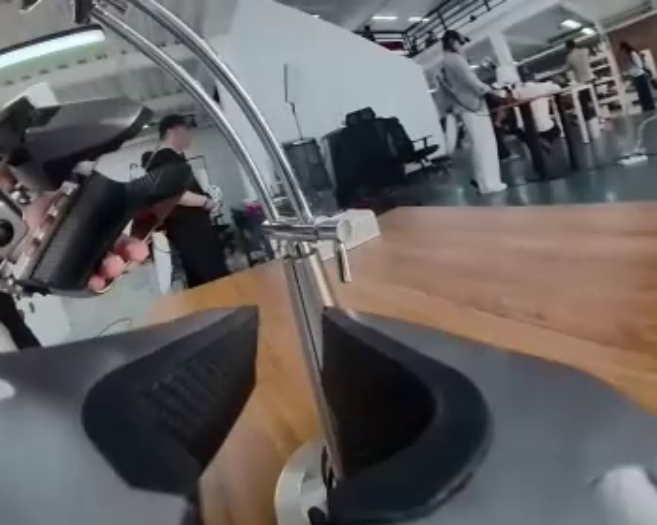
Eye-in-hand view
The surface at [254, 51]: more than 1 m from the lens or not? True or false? True
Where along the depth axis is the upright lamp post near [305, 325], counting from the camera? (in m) Roughly 0.16 m
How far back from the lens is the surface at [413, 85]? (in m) Roughly 4.46 m
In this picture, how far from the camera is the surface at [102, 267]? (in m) Roughly 0.15 m
